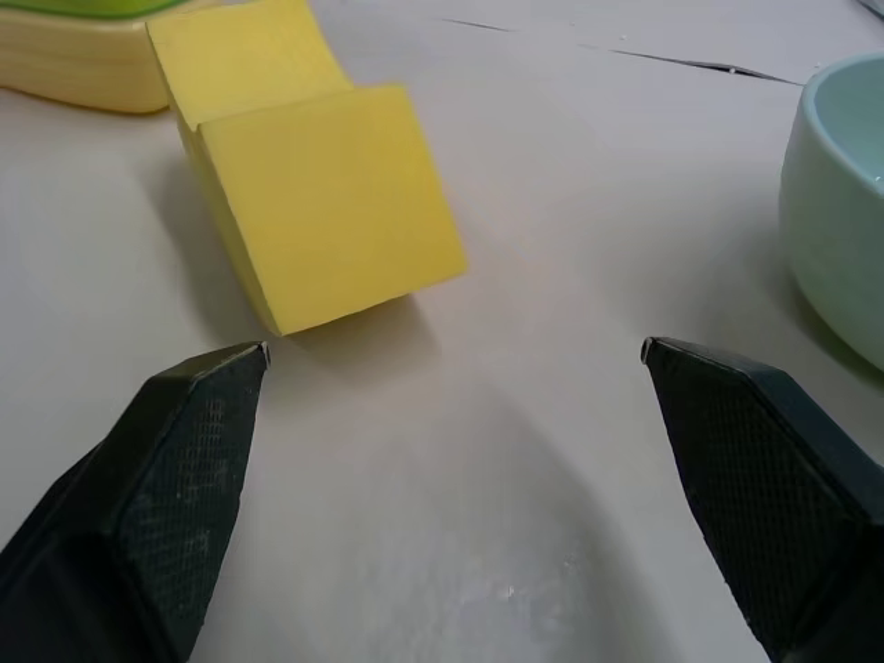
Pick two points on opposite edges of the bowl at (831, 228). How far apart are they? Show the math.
Actual size ≈ 7.0 cm
Opposite edges: (831, 66), (831, 328)
Size in pixels = 328 - 66 = 262 px
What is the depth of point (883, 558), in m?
0.054
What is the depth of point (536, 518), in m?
0.124
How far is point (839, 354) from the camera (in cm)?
16.1
